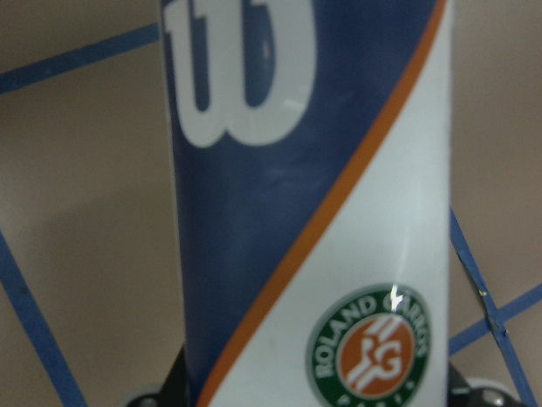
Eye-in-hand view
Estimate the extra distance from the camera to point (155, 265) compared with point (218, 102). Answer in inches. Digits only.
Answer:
5
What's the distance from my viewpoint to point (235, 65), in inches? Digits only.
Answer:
3
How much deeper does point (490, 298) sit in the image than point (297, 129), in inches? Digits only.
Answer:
7
